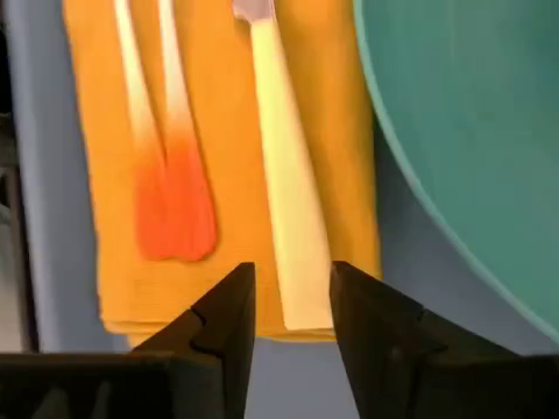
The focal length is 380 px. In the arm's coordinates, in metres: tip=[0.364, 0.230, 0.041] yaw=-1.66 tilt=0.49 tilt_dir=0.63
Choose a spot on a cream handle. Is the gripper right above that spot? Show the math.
Cream handle: at (297, 222)
Going straight down, the gripper lands at: (306, 265)
Error right in the image ≈ -0.003 m
Error up in the image ≈ 0.014 m
Image right, in the arm's axes = (cos(yaw), sin(yaw)) = (cos(-1.66), sin(-1.66)) = (-0.089, -0.996)
Image up, in the arm's axes = (-sin(yaw), cos(yaw)) = (0.996, -0.089)
Move = error right * image right + error up * image up = -0.003 * (-0.089, -0.996) + 0.014 * (0.996, -0.089) = (0.014, 0.002) m
New position = tip + move = (0.364, 0.230) + (0.014, 0.002) = (0.378, 0.232) m
Distance to move = sqrt(0.014^2 + 0.002^2) = 0.014 m
Lined up (within 0.02 m)? 0.014 < 0.02, so yes
